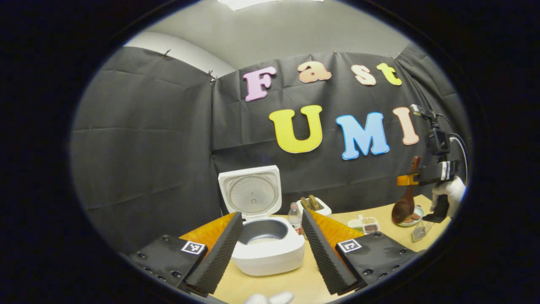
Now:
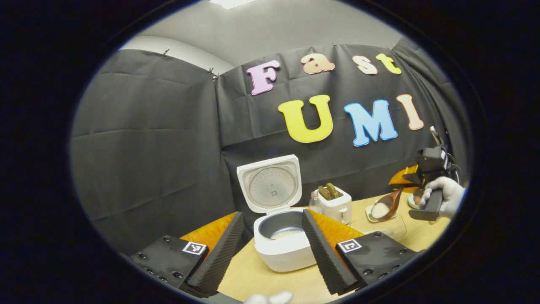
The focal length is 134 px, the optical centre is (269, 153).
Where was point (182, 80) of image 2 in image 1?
[180, 81]
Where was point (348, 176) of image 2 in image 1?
[332, 189]
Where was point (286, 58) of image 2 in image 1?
[283, 65]
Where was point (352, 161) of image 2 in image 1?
[339, 174]
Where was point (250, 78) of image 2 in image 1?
[245, 84]
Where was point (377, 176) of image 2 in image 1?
[363, 190]
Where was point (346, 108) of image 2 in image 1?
[338, 119]
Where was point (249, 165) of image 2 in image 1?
[232, 173]
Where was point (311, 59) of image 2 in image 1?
[308, 67]
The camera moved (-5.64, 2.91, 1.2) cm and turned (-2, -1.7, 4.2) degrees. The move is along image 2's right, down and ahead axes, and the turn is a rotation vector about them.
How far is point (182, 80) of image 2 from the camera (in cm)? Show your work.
Same point in image 1: (180, 81)
Lens distortion: too large to triangulate
Depth ~ 75.9 cm
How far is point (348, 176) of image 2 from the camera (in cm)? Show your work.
Same point in image 1: (332, 189)
Lens distortion: too large to triangulate
Depth ~ 76.0 cm
